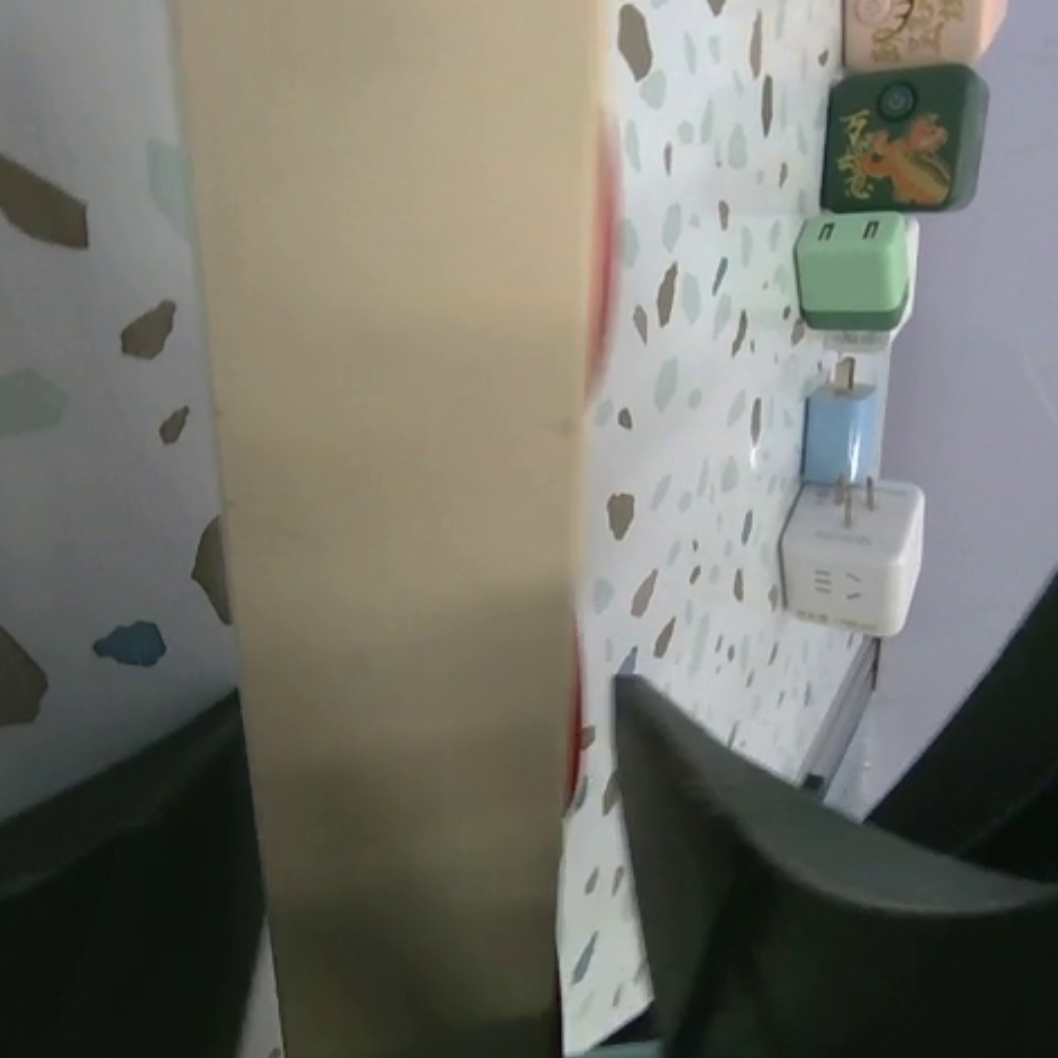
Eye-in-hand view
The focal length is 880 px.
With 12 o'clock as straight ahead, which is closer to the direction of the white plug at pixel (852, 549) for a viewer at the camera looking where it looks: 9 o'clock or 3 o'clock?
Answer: 3 o'clock
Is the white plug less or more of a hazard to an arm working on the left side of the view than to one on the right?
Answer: Less
